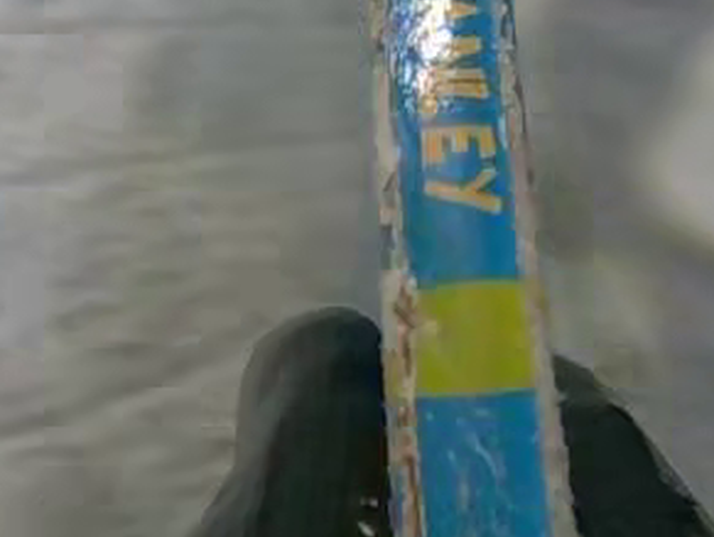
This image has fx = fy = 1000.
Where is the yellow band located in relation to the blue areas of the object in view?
The yellow band lies between two blue areas.

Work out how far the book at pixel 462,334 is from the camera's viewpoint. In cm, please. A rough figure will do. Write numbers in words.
Six centimetres

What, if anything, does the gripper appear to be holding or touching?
A long blue and yellow object with worn edges

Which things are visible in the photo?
A lettered object with worn edges, dark gripper fingers, and a grey surface

